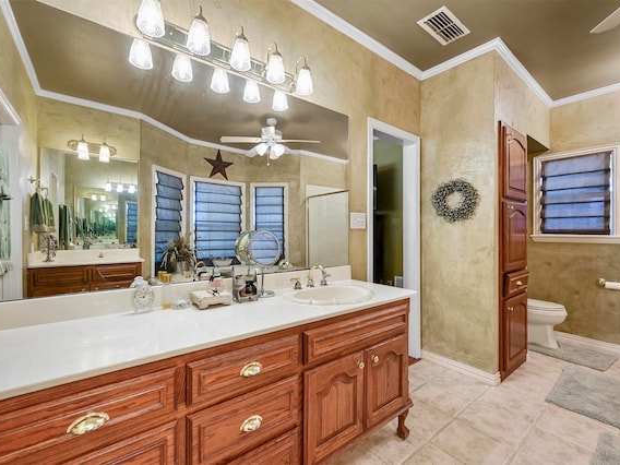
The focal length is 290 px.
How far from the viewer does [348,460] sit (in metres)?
1.58

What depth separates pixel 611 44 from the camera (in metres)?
2.39

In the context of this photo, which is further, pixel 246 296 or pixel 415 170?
pixel 415 170

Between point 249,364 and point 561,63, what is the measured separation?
11.5ft

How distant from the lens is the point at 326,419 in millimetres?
1316

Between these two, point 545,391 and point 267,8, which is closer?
point 267,8

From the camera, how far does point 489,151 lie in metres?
2.36

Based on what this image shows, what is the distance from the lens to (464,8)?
200cm

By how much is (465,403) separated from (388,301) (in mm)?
1208

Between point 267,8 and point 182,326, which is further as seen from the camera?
point 267,8

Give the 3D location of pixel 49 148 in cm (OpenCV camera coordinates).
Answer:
(-107, -34, 116)

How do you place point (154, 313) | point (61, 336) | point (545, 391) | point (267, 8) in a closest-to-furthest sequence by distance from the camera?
point (61, 336) < point (154, 313) < point (267, 8) < point (545, 391)

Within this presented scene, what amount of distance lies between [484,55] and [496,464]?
280 cm

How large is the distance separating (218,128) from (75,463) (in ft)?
4.77

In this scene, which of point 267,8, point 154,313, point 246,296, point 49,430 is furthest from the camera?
point 267,8

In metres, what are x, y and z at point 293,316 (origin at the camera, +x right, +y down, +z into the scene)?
(-0.07, 0.35, 1.24)

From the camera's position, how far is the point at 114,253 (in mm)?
1292

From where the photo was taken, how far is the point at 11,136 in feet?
3.55

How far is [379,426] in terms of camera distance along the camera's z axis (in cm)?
155

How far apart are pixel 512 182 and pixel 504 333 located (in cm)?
123

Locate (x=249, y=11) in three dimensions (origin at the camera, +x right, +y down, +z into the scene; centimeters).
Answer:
(-35, -128, 168)

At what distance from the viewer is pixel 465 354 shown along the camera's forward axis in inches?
98.7

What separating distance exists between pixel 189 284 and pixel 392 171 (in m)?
2.67
